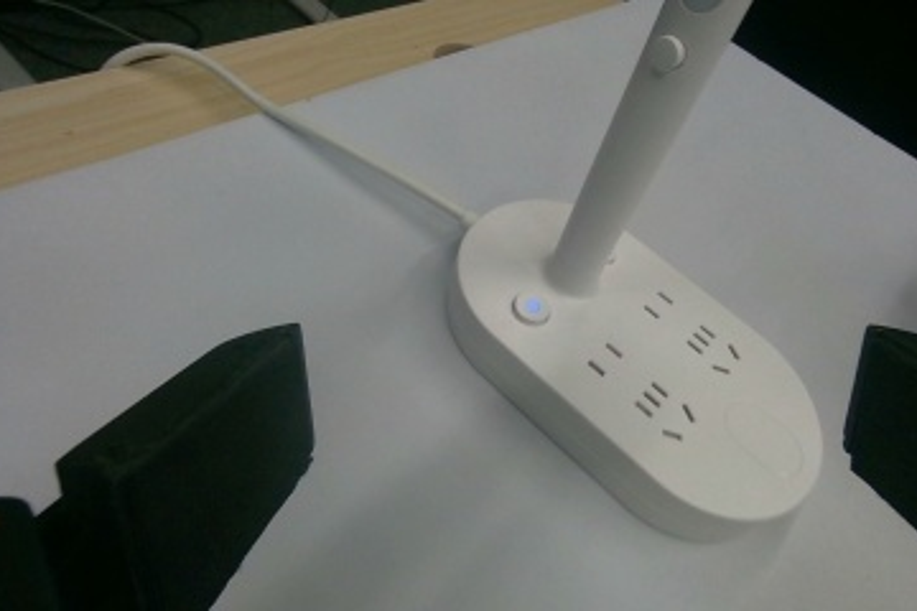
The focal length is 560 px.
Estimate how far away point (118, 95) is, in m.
0.31
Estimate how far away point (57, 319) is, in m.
0.21
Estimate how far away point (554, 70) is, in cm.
41.1
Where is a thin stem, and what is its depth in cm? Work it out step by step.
Location: (625, 143)
Endpoints: (612, 121), (668, 152)
Apparent size = sqrt((668 - 612)^2 + (152 - 121)^2) = 64 px
True size ≈ 2.1 cm
Distance from the camera = focal length * true size / apparent size = 560 * 2.1 / 64 = 18.4 cm
